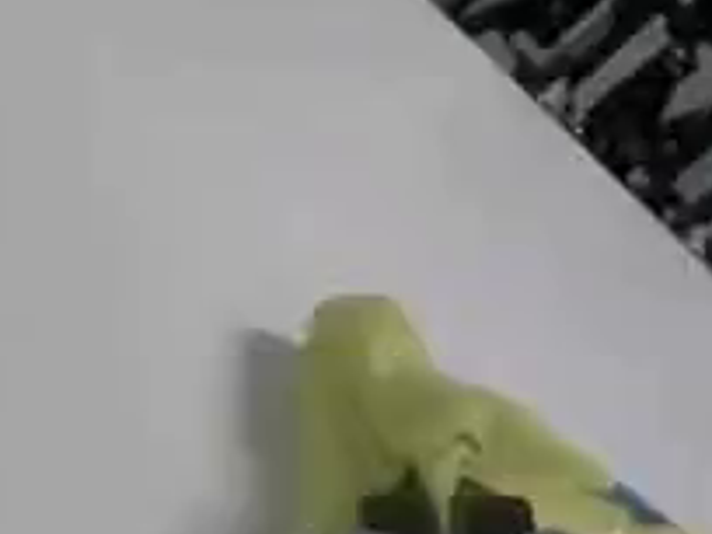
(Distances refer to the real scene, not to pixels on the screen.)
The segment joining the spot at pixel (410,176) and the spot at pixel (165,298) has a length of 6.8in.
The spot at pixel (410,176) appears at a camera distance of 16.2in.
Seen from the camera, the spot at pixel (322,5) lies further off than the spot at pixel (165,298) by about 8.1in.
